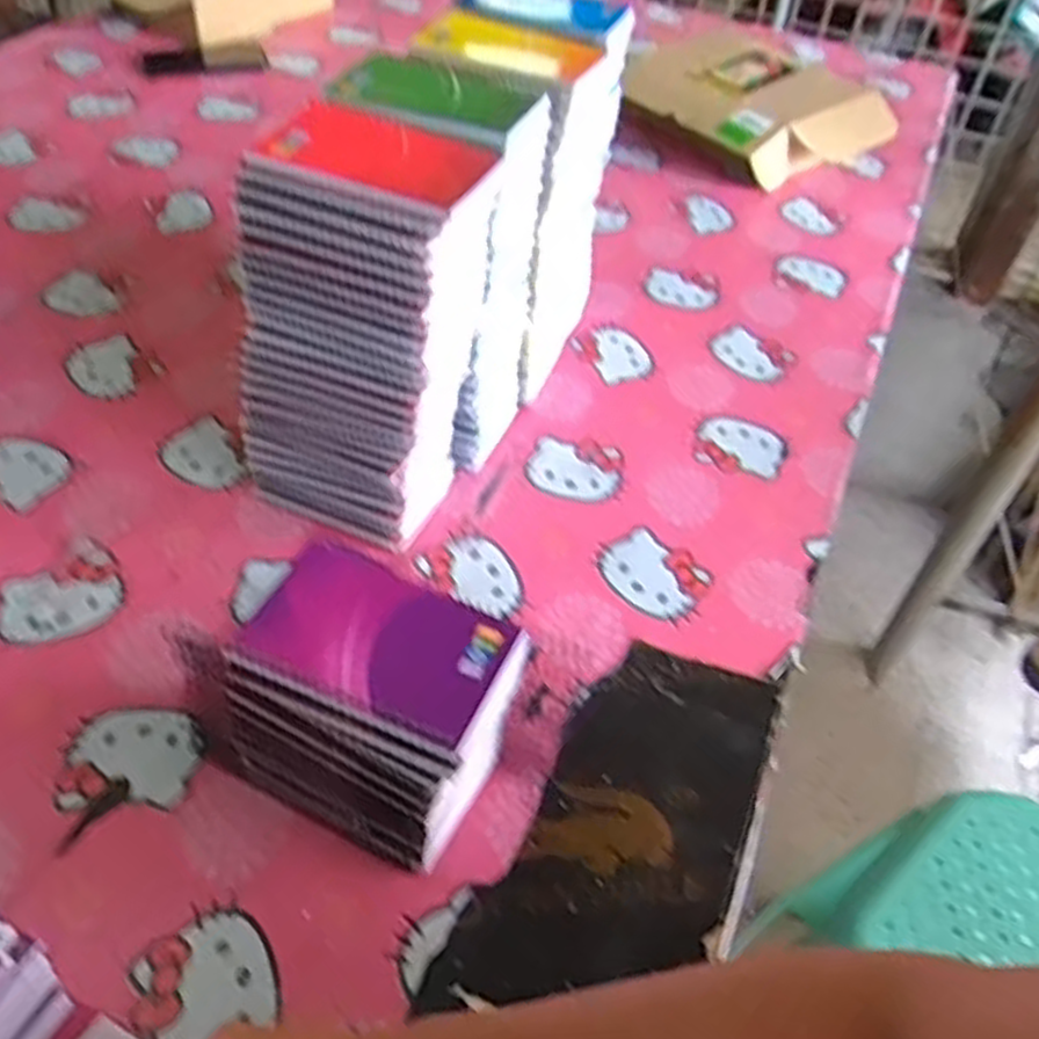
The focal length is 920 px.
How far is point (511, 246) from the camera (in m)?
0.642
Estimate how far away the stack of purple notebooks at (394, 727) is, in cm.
51.6
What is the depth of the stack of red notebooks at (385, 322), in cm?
63.6
